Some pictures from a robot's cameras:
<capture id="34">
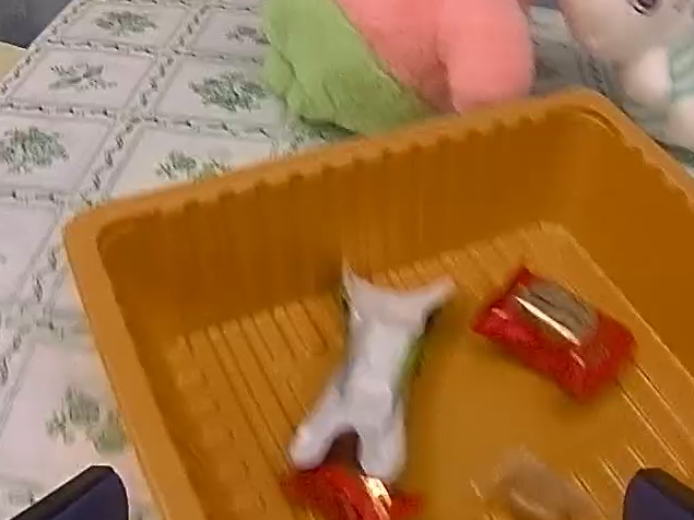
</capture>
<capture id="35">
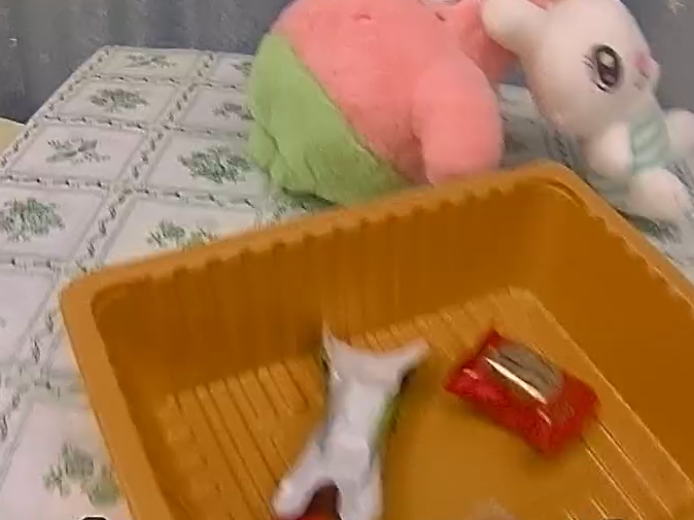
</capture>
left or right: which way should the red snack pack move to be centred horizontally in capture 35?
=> left
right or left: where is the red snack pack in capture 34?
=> right
